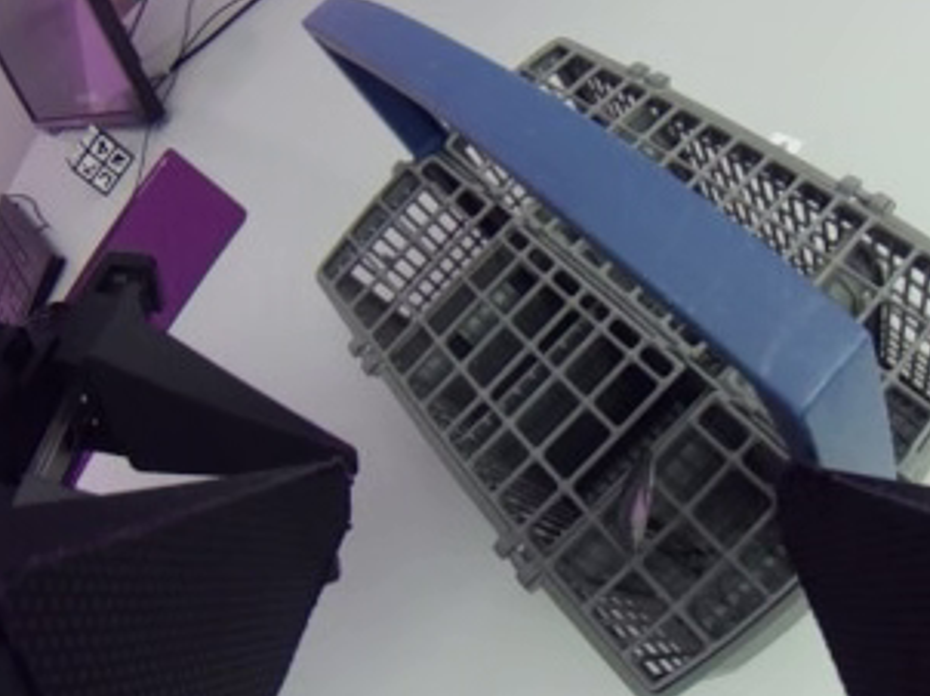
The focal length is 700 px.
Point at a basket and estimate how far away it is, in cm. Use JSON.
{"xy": [577, 364], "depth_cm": 21.5}
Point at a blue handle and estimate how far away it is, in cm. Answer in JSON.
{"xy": [438, 90], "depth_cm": 13.9}
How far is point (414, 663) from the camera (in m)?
0.308
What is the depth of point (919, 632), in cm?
6.5
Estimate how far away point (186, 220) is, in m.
0.583
